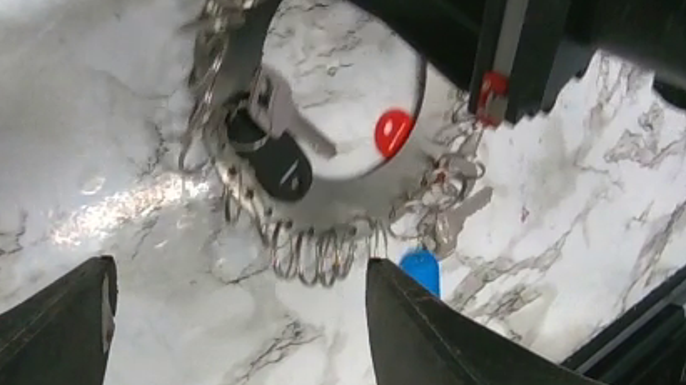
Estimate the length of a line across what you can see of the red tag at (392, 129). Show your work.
Physical span ≈ 2.2 cm
Edges: (379, 150), (405, 111)
Span in the image = √((405 - 379)² + (150 - 111)²) = 47 px
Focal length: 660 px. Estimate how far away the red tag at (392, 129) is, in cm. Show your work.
Depth = focal length · physical span / span in the image = 660 · 2.2 / 47 = 30.9 cm
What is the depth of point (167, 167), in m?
0.229
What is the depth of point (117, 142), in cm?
21.7
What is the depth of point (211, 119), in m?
0.235
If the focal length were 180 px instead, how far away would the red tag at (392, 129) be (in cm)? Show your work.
Depth = focal length · physical span / span in the image = 180 · 2.2 / 47 = 8.4 cm
